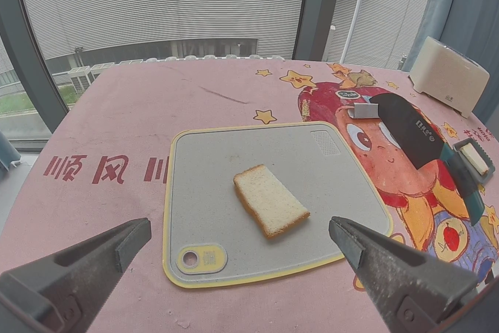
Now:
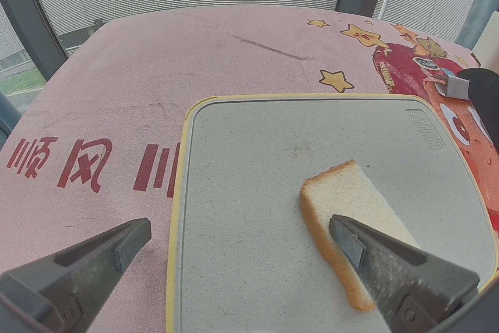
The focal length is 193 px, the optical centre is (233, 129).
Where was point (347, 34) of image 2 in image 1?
[284, 79]
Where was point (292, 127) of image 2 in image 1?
[231, 146]
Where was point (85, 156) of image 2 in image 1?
[110, 165]
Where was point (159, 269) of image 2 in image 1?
[159, 216]
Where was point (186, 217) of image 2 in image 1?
[173, 190]
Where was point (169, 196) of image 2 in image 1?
[164, 182]
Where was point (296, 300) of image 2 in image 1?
[227, 227]
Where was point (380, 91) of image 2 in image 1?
[295, 120]
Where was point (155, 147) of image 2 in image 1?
[154, 158]
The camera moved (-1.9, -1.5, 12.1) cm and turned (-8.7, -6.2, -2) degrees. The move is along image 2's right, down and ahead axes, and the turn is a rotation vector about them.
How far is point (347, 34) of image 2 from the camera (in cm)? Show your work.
Match in image 1: (284, 79)
Lens distortion: too large to triangulate
Depth by eye: about 26.3 cm
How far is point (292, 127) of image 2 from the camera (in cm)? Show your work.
Match in image 1: (231, 146)
Lens distortion: small
With the camera's turn undone = (231, 146) rotated by (8.7, 6.2, 2) degrees = (252, 117)
Shift in x = 252 - 292 = -40 px
Pixels from centre = 252 - 233 = 19 px
Depth = (focal length * move right - pixels from centre * move ahead) / shift = (193 * (-1.9) - 19 * 12.1) / (-40) = (-366.7 - 229.9) / (-40) = -596.6 / (-40) = 14.9 cm
